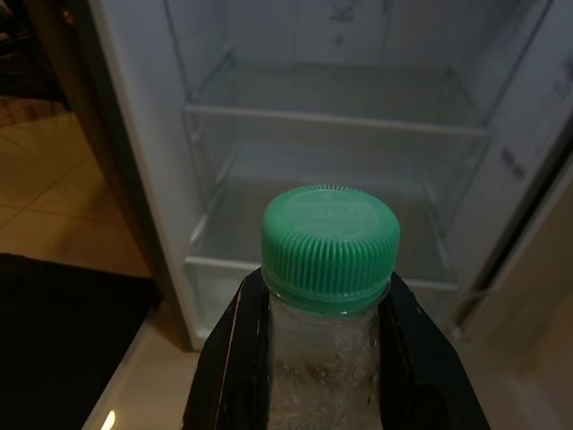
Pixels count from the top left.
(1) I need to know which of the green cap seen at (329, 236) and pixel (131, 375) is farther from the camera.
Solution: Pixel (131, 375)
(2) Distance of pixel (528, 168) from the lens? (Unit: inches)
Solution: 15.9 inches
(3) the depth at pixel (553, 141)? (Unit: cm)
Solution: 36.7 centimetres
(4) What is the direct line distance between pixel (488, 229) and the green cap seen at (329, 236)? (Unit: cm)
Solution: 48.3 centimetres
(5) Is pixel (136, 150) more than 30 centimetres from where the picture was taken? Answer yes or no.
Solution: Yes
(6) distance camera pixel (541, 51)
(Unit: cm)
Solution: 39.9 centimetres
